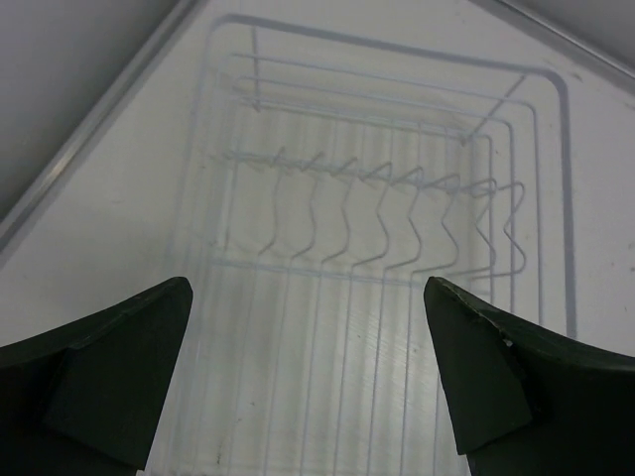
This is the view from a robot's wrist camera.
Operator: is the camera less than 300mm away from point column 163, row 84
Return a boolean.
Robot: False
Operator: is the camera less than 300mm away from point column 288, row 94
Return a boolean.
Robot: False
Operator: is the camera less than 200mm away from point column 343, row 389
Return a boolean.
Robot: False
